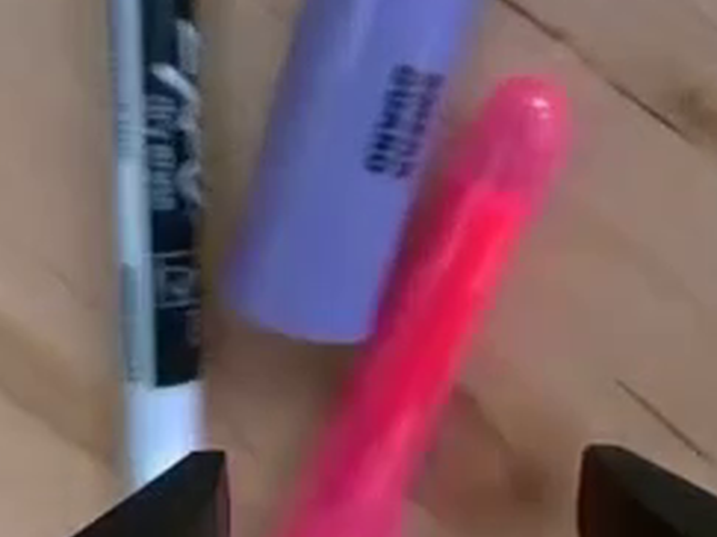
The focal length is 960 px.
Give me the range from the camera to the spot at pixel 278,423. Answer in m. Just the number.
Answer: 0.125
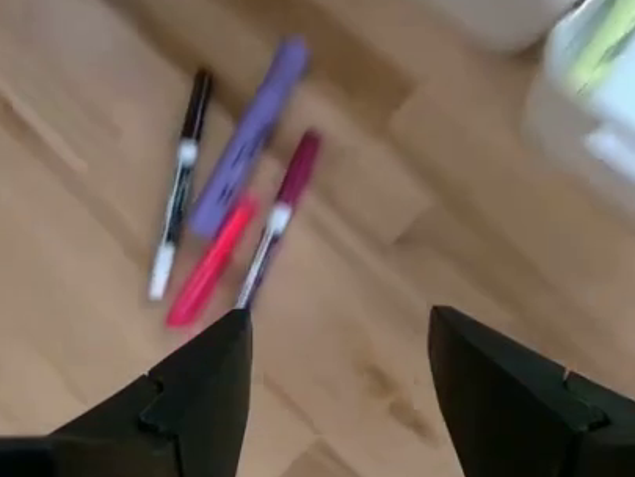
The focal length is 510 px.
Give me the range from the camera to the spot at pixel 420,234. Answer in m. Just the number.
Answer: 0.279
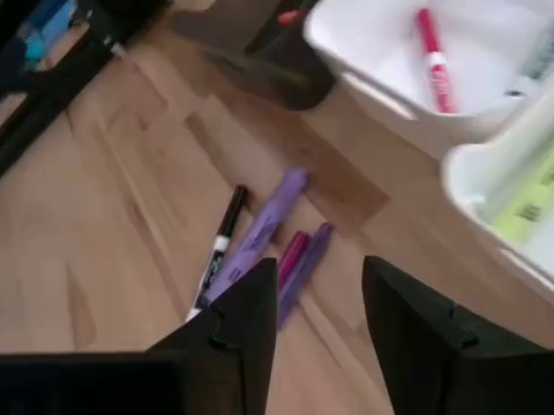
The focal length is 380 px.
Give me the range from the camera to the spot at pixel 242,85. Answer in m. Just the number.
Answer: 0.354
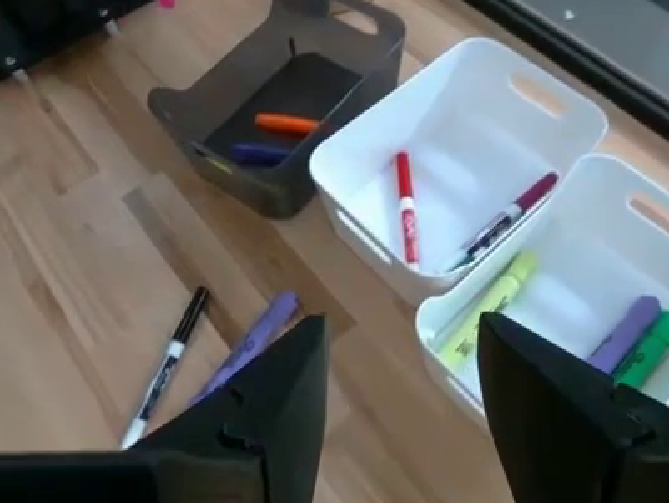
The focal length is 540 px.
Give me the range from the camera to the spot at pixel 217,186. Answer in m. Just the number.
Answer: 0.488
